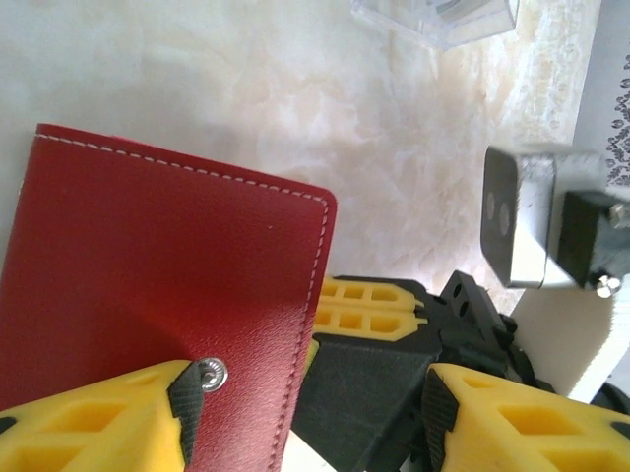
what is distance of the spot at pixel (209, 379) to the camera The spot at pixel (209, 379) is at a depth of 9.8 cm.
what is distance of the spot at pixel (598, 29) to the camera The spot at pixel (598, 29) is at a depth of 59.2 cm.
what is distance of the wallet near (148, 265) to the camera The wallet near (148, 265) is at a depth of 9.3 cm.
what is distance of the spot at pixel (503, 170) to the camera The spot at pixel (503, 170) is at a depth of 10.7 cm.
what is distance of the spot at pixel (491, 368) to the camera The spot at pixel (491, 368) is at a depth of 11.5 cm.
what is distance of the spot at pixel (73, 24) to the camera The spot at pixel (73, 24) is at a depth of 9.6 cm.
